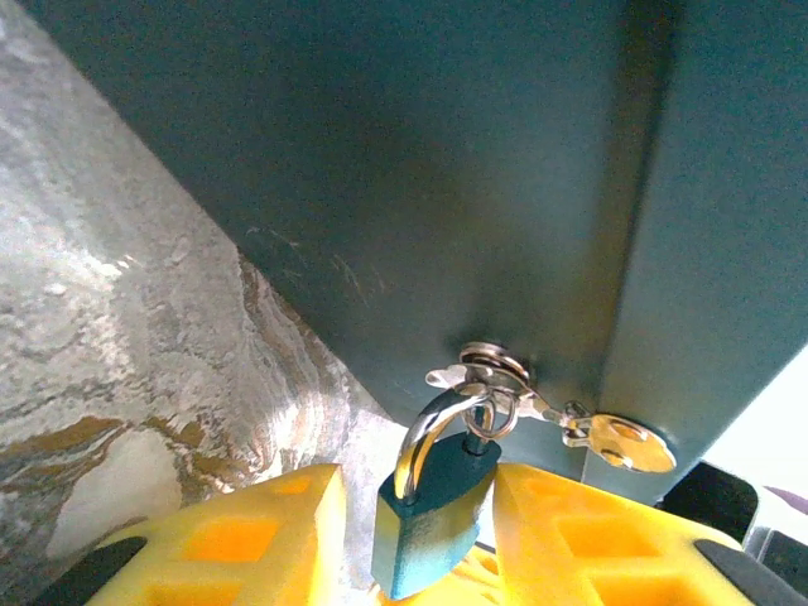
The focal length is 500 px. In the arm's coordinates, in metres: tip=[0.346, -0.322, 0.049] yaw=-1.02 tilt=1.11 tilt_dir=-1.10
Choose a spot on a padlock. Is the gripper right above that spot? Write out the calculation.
Padlock: pixel (431, 499)
Spot straight below the gripper: (279, 434)
Offset right in the picture: about -0.006 m (as if seen from straight overhead; perspective puts the point's pixel right of the landing spot)
Offset up in the picture: about 0.009 m (as if seen from straight overhead; perspective puts the point's pixel below the landing spot)
Picture right, in the arm's axes = (cos(yaw), sin(yaw)) = (cos(-1.02), sin(-1.02)) = (0.523, -0.852)
Picture up, in the arm's axes = (-sin(yaw), cos(yaw)) = (0.852, 0.523)
Move = offset right * picture right + offset up * picture up = -0.006 * (0.523, -0.852) + 0.009 * (0.852, 0.523) = (0.005, 0.010) m
New position = tip + move = (0.346, -0.322) + (0.005, 0.010) = (0.351, -0.312) m
Distance to move = sqrt(0.005^2 + 0.010^2) = 0.011 m
Lined up (within 0.02 m)? 0.011 < 0.02, so yes
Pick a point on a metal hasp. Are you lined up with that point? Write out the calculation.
Metal hasp: pixel (624, 442)
Spot straight below the gripper: (279, 434)
Offset right in the picture: about 0.011 m
Offset up in the picture: about 0.018 m
Picture right, in the arm's axes = (cos(yaw), sin(yaw)) = (cos(-1.02), sin(-1.02)) = (0.523, -0.852)
Picture up, in the arm's axes = (-sin(yaw), cos(yaw)) = (0.852, 0.523)
Move = offset right * picture right + offset up * picture up = 0.011 * (0.523, -0.852) + 0.018 * (0.852, 0.523) = (0.021, 0.000) m
New position = tip + move = (0.346, -0.322) + (0.021, 0.000) = (0.367, -0.322) m
Distance to move = sqrt(0.021^2 + 0.000^2) = 0.021 m
Lined up (within 0.02 m)? 0.021 >= 0.02, so no
